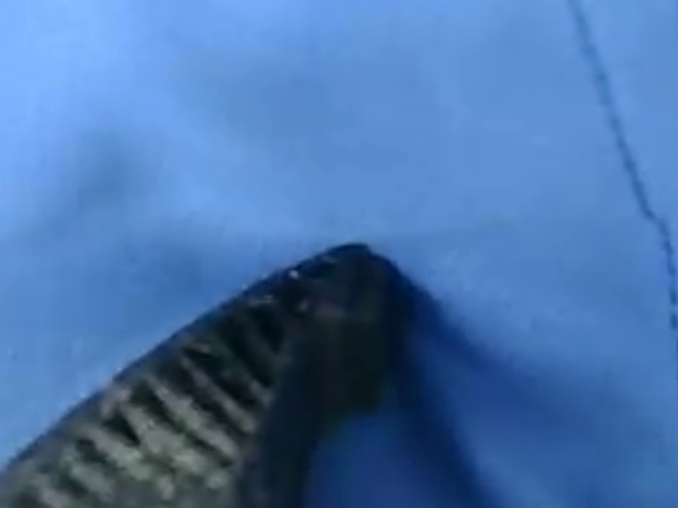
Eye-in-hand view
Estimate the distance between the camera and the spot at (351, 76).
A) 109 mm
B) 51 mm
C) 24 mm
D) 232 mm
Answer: A
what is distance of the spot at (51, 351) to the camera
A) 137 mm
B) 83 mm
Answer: A
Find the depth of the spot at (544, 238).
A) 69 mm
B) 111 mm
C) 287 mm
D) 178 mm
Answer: B
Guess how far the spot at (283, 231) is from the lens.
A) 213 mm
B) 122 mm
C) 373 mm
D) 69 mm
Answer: B
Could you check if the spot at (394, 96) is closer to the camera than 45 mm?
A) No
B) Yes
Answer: A
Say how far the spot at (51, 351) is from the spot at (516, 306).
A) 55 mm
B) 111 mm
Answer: A
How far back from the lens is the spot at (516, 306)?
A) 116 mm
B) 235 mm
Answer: A
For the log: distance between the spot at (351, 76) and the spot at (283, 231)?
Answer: 21 mm
